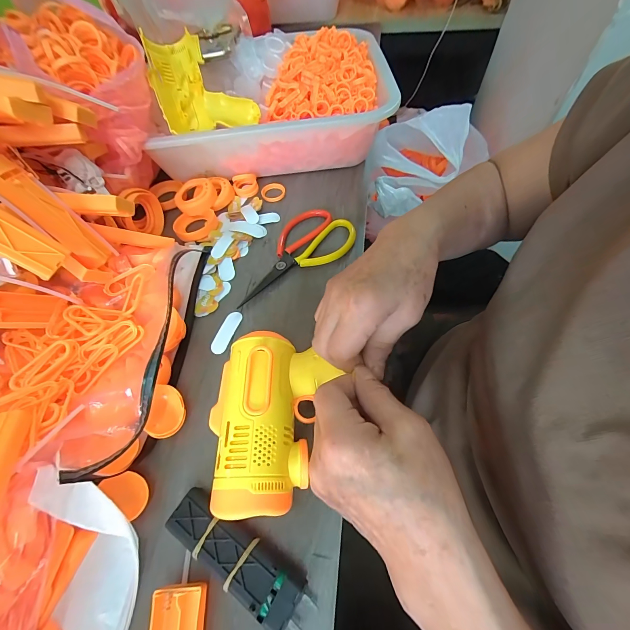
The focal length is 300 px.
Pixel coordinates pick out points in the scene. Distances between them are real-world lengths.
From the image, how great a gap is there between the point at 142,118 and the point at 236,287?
0.240 m

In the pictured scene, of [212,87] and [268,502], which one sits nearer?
[268,502]

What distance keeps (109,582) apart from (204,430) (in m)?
0.119

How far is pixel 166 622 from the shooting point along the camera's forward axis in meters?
0.199

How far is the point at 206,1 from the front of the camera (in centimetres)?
45.7

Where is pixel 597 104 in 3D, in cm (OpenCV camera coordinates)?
(18.6, -13.9, 19.8)

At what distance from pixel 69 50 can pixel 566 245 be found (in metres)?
0.526

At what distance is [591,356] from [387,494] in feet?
0.425

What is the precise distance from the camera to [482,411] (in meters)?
0.234

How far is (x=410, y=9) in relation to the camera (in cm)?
75.8

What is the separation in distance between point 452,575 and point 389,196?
457mm

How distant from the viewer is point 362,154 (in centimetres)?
44.0

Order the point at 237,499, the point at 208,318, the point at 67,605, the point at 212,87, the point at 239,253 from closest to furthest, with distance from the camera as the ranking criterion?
the point at 237,499
the point at 67,605
the point at 208,318
the point at 239,253
the point at 212,87

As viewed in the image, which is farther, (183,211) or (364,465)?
(183,211)

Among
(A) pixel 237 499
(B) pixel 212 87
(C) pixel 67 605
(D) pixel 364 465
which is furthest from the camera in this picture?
(B) pixel 212 87

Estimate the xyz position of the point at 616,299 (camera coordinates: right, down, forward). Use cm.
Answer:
(15.4, -0.8, 15.3)

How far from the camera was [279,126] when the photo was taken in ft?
1.191

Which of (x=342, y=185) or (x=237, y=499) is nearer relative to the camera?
(x=237, y=499)

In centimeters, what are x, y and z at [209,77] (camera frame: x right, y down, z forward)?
(-14.7, -33.1, 41.8)

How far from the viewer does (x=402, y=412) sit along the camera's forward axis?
16.4 cm

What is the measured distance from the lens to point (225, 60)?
0.418m

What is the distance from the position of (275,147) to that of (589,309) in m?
0.396

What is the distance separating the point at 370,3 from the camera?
0.782m
